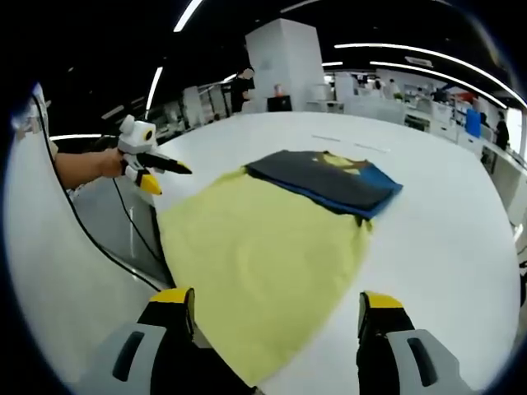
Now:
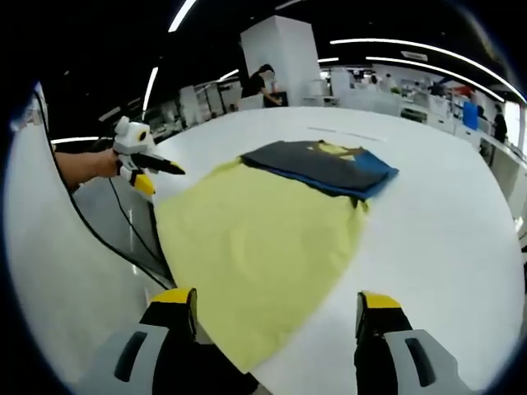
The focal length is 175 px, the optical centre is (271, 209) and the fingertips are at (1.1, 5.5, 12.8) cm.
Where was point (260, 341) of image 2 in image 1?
[265, 356]
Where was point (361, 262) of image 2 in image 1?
[364, 281]
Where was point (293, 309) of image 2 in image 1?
[297, 326]
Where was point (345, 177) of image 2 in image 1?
[350, 193]
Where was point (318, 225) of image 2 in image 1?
[322, 243]
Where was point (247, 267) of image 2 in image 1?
[252, 282]
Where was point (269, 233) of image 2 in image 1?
[274, 250]
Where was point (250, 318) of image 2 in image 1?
[255, 333]
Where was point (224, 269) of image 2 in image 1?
[229, 283]
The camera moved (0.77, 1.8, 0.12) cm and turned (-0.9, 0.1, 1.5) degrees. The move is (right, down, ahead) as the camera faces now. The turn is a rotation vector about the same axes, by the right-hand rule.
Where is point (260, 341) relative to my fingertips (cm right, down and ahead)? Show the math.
Same point in image 1: (265, 356)
Lens distortion: too large to triangulate
Depth by eye ≈ 11.5 cm
Right of the camera ≈ -0.9 cm
Down from the camera ≈ 11.0 cm
Offset = (right, down, depth) - fingertips = (-0.9, 11.0, 11.5) - (1.1, 5.5, 12.8) = (-2.0, 5.5, -1.3) cm
Between the fingers? no
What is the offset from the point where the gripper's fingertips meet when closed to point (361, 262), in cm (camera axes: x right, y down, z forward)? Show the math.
Same point in image 1: (364, 281)
Lens distortion: too large to triangulate
Depth by eye ≈ 15.6 cm
Right of the camera ≈ 9.2 cm
Down from the camera ≈ 5.4 cm
Offset = (right, down, depth) - fingertips = (9.2, 5.4, 15.6) - (1.1, 5.5, 12.8) = (8.1, -0.1, 2.8) cm
Between the fingers? no
